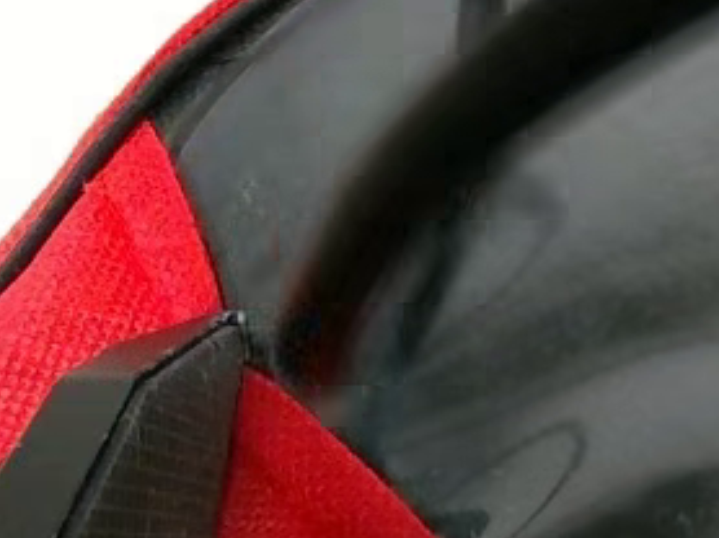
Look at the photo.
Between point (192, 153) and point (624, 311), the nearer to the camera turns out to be point (624, 311).
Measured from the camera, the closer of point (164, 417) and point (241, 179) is point (164, 417).
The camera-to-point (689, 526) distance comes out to 90 millimetres.
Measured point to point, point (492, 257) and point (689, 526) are 32 millimetres apart.
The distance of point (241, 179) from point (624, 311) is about 46 millimetres.
